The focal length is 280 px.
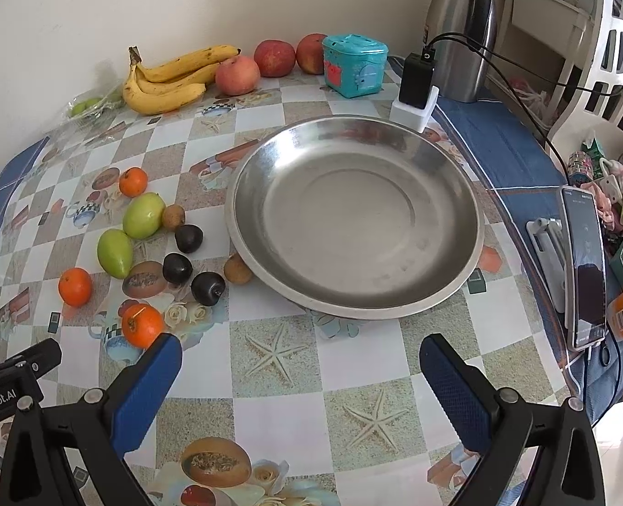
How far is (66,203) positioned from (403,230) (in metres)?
0.445

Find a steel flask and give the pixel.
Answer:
(465, 22)

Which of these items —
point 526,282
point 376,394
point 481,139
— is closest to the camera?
point 376,394

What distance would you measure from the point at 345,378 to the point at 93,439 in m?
0.171

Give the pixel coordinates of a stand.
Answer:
(547, 264)

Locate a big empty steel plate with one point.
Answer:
[460,196]

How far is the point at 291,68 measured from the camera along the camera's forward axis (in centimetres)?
41.0

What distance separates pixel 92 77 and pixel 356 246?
0.645 meters

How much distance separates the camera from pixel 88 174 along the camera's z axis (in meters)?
0.315

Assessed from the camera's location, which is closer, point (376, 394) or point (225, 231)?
point (376, 394)

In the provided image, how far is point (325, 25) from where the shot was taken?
40.6 cm

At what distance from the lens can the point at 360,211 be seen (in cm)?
26.1

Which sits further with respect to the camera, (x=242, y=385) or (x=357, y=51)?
(x=357, y=51)

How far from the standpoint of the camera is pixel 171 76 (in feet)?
1.238

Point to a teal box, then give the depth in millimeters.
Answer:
(355,63), 317 millimeters

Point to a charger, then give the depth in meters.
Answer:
(415, 91), 0.291 meters

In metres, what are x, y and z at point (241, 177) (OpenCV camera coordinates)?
(-0.064, -0.070, 0.248)

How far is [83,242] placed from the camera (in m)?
0.254

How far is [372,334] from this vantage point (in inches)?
7.98

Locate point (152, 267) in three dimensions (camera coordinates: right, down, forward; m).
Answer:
(-0.150, 0.014, 0.236)

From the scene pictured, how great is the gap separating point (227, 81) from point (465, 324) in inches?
17.07

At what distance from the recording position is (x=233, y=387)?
0.183 metres
